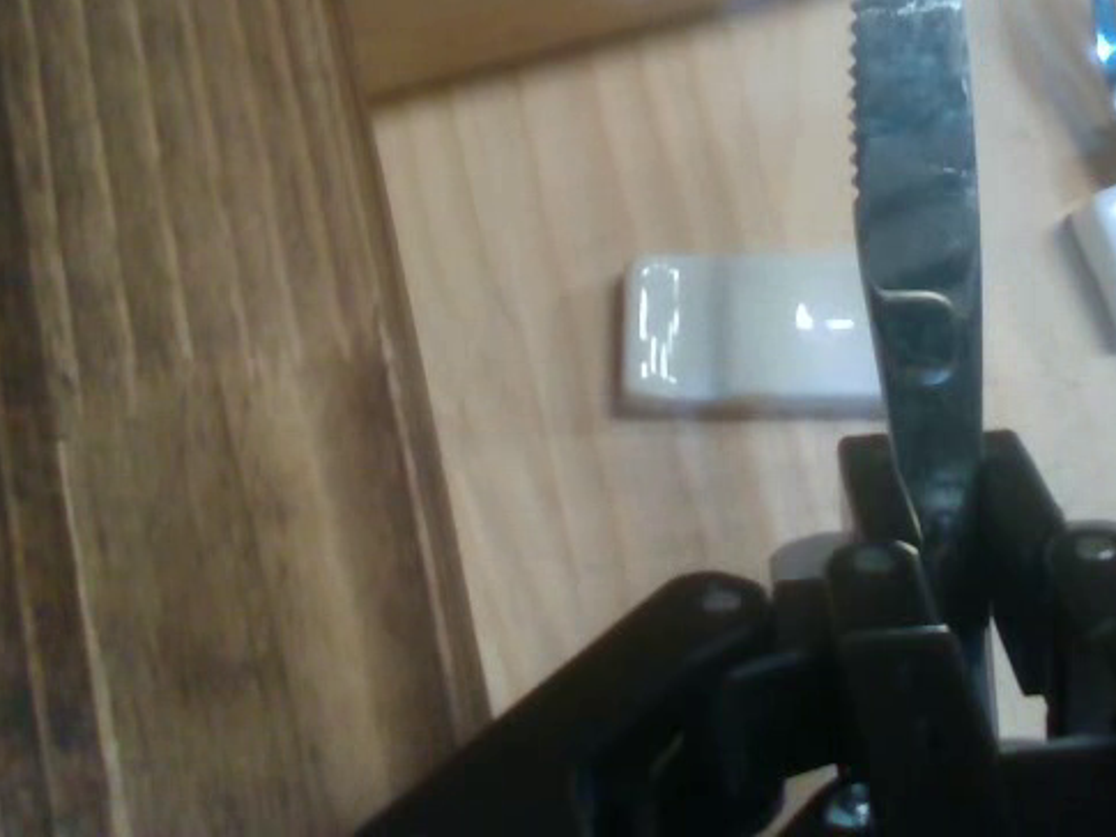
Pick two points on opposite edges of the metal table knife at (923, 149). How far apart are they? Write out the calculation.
Actual span ≈ 1.4 cm
Edge pixels: (854, 151), (974, 148)
Apparent span = √((974 − 854)² + (151 − 148)²) = 120 px
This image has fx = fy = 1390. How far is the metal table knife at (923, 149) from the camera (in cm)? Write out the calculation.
Distance = focal length × actual span / apparent span = 1390 × 1.4 / 120 = 16.2 cm
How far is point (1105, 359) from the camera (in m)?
0.310
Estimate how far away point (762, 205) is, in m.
0.324
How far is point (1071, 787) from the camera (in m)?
0.106
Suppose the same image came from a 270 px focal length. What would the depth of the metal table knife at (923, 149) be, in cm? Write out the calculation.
Distance = focal length × actual span / apparent span = 270 × 1.4 / 120 = 3.1 cm
